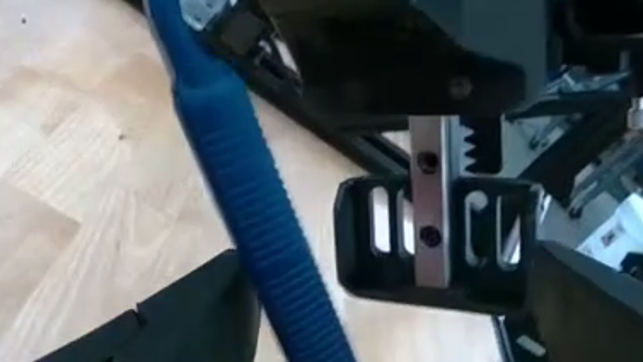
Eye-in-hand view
the surface at (43,292) range from camera (centimeters) = 27.2
the surface at (323,299) z distance from camera (centimeters) = 8.6
the surface at (336,229) distance from viewpoint (centimeters) = 15.9
distance camera to the surface at (587,344) (centimeters) = 8.4
distant one of the surface at (273,193), the surface at (24,106) = surface at (24,106)
the surface at (29,216) camera range (centimeters) = 29.7
estimated 3D distance, the surface at (29,216) to the surface at (323,299) (centimeters) = 26.1
